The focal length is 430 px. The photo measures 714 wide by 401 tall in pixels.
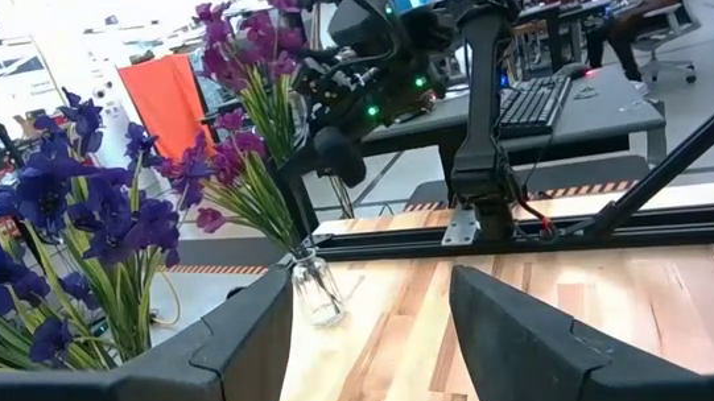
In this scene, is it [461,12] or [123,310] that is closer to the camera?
[123,310]

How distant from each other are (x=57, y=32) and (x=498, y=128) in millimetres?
5523

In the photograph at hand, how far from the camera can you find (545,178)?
968 millimetres

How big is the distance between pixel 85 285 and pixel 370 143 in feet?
2.891

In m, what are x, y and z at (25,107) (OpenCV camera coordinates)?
(-3.594, -1.011, 4.427)

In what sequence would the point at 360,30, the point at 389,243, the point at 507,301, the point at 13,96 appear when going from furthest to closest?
the point at 13,96 > the point at 389,243 > the point at 360,30 > the point at 507,301

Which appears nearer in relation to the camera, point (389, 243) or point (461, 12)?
point (461, 12)

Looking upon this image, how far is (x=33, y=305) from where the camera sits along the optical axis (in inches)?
9.40

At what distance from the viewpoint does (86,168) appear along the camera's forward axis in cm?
23.9

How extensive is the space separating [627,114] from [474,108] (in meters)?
0.488

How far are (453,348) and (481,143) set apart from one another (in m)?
0.299

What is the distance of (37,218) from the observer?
0.734ft

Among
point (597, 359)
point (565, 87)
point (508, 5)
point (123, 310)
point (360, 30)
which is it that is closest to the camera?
point (597, 359)

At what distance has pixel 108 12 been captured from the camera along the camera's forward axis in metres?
4.690

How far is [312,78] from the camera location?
1.472 feet

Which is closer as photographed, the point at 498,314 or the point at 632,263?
the point at 498,314

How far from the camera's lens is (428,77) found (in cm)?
46.6

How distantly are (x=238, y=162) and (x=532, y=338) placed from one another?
0.505 meters

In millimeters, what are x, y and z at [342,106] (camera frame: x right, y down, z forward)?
(-17, -103, 471)

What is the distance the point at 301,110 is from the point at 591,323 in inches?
16.30

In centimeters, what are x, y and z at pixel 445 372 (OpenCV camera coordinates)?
(10.0, 19.6, 48.7)

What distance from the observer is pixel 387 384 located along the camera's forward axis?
0.492 m

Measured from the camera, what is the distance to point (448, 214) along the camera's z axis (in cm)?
84.4
